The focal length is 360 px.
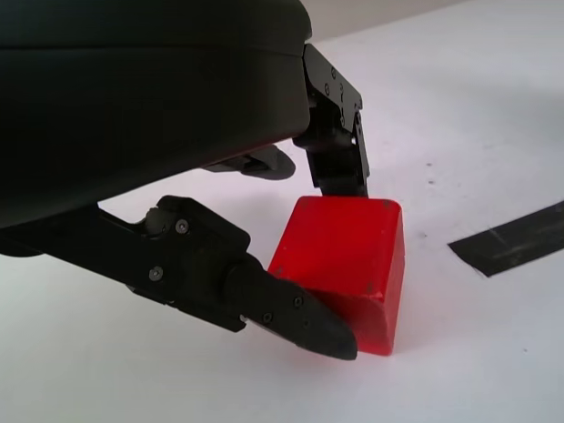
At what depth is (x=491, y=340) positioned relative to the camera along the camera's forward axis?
14.7cm

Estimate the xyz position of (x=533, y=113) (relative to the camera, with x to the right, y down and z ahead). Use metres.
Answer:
(0.170, -0.067, 0.240)

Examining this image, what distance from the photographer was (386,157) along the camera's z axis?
24.1 cm

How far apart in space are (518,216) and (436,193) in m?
0.042

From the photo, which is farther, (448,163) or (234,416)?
(448,163)

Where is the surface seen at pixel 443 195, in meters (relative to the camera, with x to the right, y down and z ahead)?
(0.092, -0.009, 0.204)

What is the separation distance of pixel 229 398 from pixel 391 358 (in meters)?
0.071

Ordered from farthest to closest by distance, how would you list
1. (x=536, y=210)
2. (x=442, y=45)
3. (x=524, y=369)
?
1. (x=442, y=45)
2. (x=536, y=210)
3. (x=524, y=369)

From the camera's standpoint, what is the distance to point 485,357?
0.144 meters

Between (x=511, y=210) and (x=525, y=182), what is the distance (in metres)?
0.025

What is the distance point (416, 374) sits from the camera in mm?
146

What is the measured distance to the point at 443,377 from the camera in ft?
0.470

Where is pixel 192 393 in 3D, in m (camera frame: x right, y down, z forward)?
(-0.040, 0.080, 0.157)

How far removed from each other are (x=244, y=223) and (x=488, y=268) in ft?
0.443

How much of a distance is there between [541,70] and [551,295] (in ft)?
0.679

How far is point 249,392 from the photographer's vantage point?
0.152 metres

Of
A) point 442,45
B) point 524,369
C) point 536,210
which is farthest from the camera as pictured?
point 442,45

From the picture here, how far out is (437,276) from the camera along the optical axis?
0.559 feet

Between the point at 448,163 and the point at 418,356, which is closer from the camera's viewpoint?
the point at 418,356

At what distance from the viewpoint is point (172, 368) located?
0.167 meters

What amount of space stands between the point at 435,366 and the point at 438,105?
198 millimetres

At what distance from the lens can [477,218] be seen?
18.8 cm
